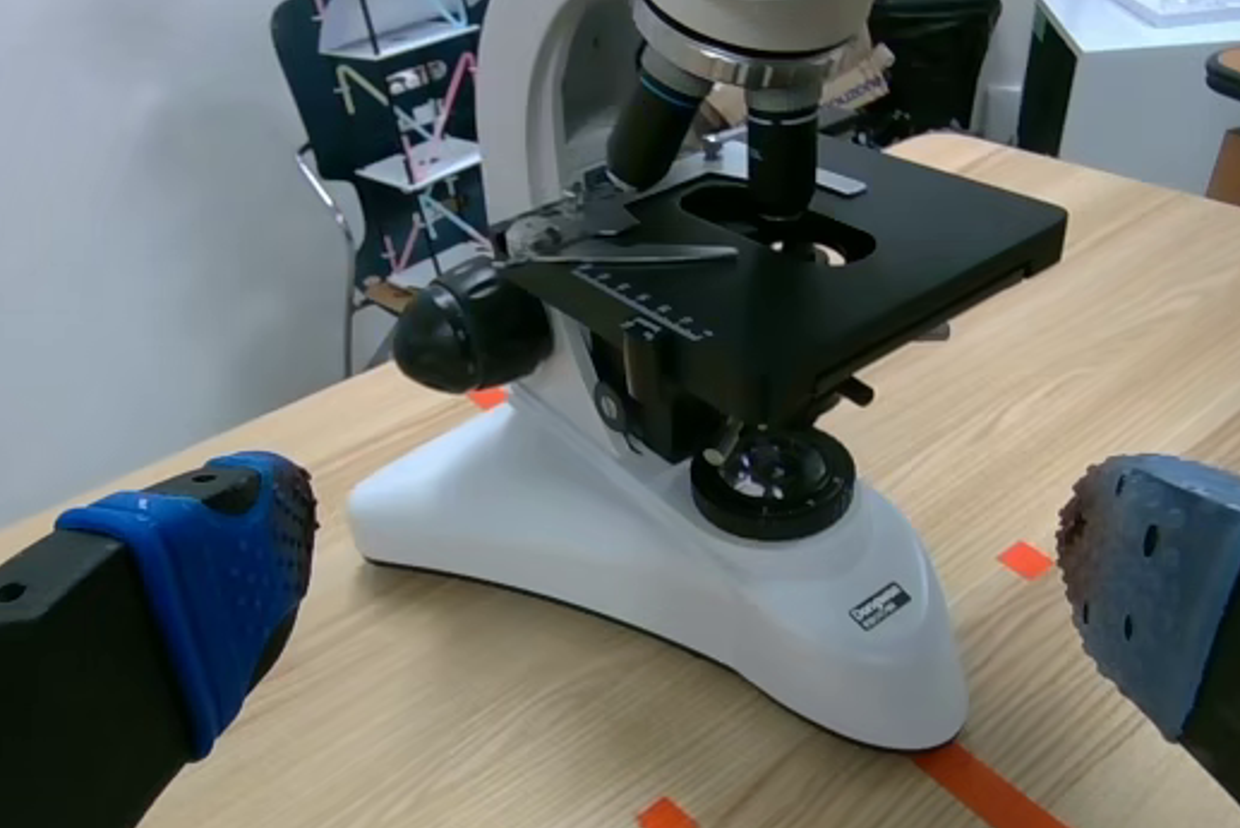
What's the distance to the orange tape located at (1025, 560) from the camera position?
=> Roughly 17.2in.
